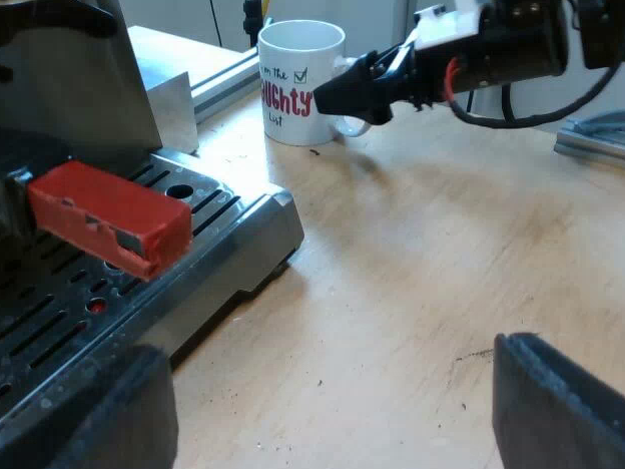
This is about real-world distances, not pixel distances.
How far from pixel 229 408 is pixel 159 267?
0.200 metres

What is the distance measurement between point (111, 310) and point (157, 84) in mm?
242

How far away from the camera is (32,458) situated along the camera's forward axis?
3.08 inches

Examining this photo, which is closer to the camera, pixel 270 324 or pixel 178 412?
pixel 178 412

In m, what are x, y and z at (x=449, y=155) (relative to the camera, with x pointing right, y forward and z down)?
(0.131, 0.584, -0.075)

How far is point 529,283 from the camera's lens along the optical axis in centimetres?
43.9

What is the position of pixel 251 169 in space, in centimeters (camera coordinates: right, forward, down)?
(-5.6, 56.1, -6.0)

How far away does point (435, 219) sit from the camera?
500 mm

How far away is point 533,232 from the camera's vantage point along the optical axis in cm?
48.7

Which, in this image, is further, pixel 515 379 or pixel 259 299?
pixel 259 299

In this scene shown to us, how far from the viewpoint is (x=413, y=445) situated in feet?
1.084

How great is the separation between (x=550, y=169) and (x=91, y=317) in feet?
1.397

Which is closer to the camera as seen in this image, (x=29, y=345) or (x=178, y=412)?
(x=29, y=345)

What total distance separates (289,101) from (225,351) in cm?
27.4

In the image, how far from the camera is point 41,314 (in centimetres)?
33.0

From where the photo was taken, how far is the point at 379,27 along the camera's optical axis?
128.6 centimetres

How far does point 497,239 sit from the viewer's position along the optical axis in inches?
18.87

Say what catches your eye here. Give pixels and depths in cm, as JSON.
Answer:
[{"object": "espresso machine", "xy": [69, 86], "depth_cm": 38.0}, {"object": "scuffed wooden table", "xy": [440, 256], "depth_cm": 46.2}, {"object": "slotted metal drip tray", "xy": [247, 233], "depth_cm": 39.6}]
